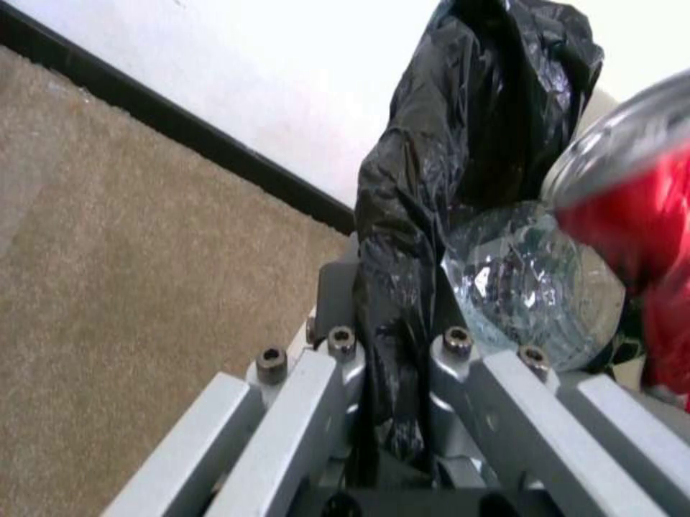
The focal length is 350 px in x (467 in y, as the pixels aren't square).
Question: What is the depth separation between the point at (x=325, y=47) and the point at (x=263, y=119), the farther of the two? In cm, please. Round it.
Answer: Roughly 8cm

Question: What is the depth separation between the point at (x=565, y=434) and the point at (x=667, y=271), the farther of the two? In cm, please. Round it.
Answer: Roughly 7cm

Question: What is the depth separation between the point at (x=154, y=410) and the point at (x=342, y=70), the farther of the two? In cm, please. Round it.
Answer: Roughly 7cm

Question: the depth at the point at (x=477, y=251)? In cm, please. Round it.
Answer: Roughly 15cm

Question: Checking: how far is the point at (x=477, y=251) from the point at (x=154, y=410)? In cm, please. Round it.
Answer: Roughly 42cm

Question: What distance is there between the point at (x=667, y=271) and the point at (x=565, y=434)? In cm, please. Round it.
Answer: Roughly 11cm

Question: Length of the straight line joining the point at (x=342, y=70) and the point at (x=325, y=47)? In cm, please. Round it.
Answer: Roughly 3cm

